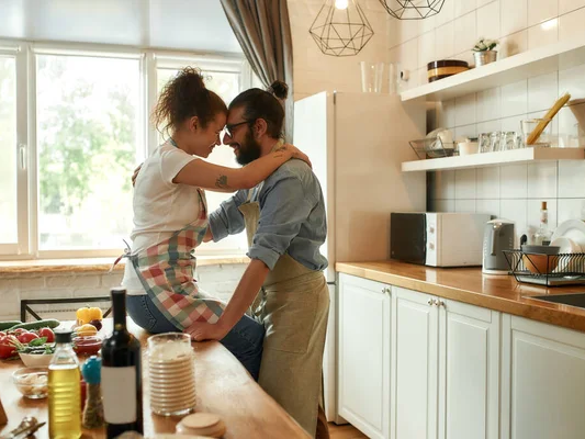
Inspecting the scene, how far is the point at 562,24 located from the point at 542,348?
5.07ft

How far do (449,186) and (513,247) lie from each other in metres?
0.84

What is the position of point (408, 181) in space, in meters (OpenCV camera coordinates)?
(0.68, -0.22, 3.71)

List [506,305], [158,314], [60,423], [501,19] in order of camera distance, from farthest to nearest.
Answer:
1. [501,19]
2. [506,305]
3. [158,314]
4. [60,423]

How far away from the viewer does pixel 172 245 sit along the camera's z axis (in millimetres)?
1817

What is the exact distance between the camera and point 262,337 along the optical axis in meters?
2.09

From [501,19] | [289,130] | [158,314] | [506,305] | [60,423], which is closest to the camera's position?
[60,423]

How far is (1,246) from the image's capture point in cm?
384

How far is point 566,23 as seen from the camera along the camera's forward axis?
2.80 m

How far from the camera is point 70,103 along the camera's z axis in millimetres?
3967

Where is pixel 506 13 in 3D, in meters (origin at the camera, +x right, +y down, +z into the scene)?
(1.07, -1.03, 3.18)

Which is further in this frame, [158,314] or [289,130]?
[289,130]

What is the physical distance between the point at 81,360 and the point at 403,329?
5.52ft

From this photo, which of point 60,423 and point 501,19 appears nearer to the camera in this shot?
point 60,423

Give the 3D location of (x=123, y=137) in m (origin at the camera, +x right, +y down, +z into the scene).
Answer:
(-1.09, -0.53, 4.06)

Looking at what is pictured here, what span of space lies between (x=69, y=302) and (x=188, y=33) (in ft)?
5.79

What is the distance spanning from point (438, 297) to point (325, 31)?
2.22 m

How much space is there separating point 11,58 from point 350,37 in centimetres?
217

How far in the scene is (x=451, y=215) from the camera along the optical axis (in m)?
3.23

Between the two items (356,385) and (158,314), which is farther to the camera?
(356,385)

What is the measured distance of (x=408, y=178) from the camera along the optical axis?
3710 millimetres

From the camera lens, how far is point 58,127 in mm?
3945

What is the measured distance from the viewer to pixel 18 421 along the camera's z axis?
1.18 meters
